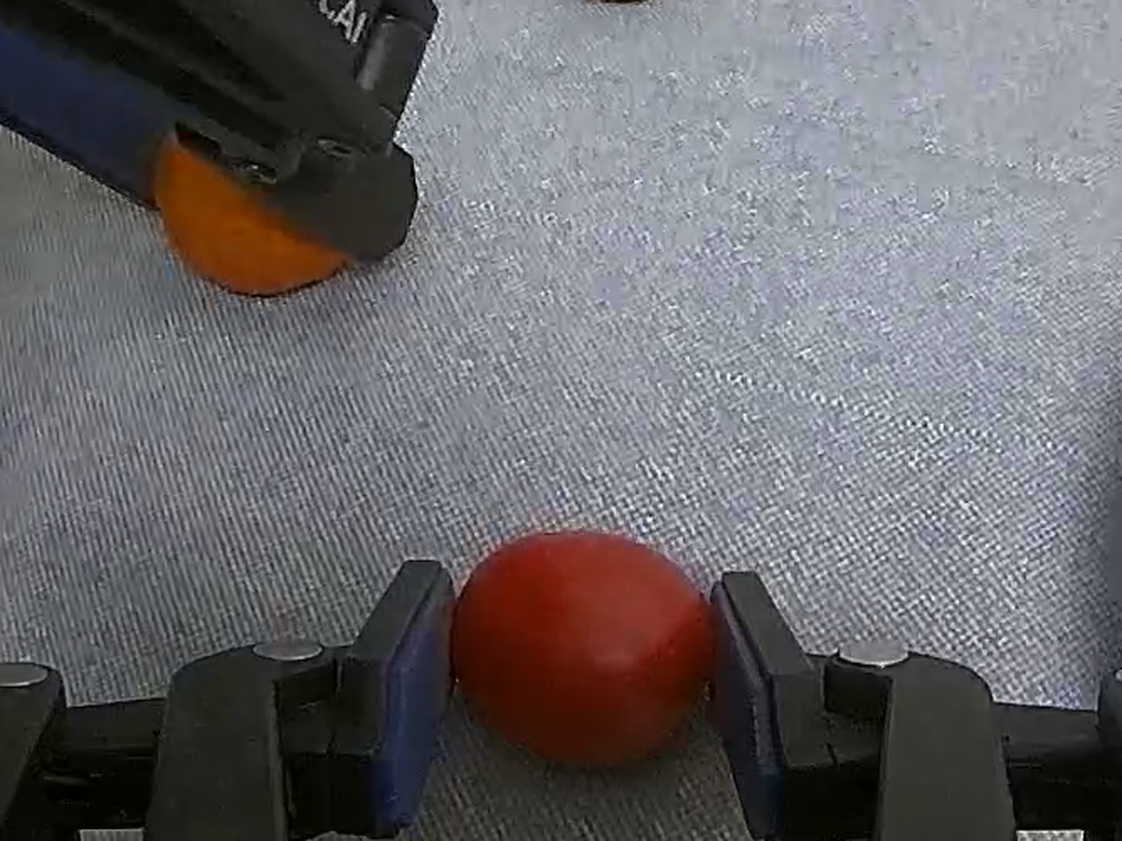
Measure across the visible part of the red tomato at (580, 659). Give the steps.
Actual size ~ 2.7 cm
Edge pixels: (570, 767), (594, 532)
Size in the image = sqrt((594 - 570)**2 + (767 - 532)**2) = 236 px
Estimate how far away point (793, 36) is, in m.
0.25
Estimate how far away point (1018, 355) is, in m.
0.20
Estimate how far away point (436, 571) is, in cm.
13.1
